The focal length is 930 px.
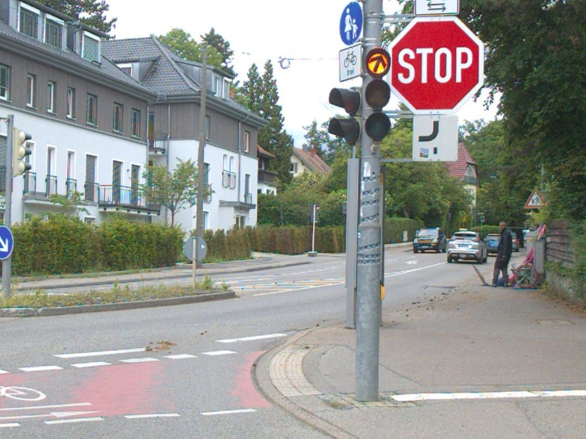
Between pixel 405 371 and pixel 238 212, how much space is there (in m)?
52.8

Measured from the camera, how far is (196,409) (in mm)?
8307

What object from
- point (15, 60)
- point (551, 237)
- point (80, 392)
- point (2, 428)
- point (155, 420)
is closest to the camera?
point (2, 428)

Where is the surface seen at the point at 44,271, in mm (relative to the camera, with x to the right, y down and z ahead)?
(-8734, 1737, 32139)

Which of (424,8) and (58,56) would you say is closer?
(424,8)

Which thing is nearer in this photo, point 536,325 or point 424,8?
point 424,8

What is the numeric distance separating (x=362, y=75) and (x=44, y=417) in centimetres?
426

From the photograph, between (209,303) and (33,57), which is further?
(33,57)

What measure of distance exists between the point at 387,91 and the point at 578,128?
40.5 feet

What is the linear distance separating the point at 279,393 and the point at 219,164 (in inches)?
2116

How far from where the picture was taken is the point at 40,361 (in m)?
10.9

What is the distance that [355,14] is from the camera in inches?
370

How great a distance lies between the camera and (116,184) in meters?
50.2

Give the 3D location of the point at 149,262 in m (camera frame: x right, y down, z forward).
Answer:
(-5.92, 1.70, 38.05)

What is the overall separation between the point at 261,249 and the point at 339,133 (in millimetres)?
48457

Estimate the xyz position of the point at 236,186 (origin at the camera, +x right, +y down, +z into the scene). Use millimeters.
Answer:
(-3994, -2253, 65709)

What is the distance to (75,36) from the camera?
4773 centimetres

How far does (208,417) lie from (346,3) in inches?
156

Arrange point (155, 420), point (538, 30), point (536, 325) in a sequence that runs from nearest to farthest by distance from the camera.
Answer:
point (155, 420) < point (536, 325) < point (538, 30)

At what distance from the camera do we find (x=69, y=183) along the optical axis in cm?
4558

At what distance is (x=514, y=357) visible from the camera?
12038 mm

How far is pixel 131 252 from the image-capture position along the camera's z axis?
36752 mm

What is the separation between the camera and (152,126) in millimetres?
59912
